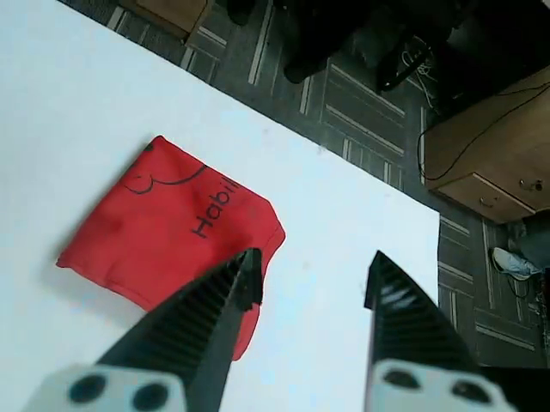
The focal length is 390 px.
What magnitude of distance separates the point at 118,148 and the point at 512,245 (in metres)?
2.110

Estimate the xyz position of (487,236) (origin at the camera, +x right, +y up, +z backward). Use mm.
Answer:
(992, -147, -1899)

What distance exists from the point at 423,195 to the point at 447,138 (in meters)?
0.297

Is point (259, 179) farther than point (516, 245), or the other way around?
point (516, 245)

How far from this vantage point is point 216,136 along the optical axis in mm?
400

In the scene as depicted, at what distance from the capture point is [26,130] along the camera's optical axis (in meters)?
0.306

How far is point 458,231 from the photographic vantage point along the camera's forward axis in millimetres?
1786

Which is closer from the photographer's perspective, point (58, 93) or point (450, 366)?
point (450, 366)

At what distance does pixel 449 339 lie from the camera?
0.091 m

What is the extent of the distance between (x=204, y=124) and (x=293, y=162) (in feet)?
0.357

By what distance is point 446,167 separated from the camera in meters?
1.712

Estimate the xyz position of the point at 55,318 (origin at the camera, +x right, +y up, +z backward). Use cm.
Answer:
(-16.6, -8.2, -28.2)

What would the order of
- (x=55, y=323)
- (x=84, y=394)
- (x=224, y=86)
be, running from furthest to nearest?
(x=224, y=86) > (x=55, y=323) > (x=84, y=394)

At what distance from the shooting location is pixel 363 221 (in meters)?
0.476

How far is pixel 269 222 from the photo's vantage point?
0.373 metres

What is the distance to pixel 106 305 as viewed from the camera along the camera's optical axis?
30.2 centimetres

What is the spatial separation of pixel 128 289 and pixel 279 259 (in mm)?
154
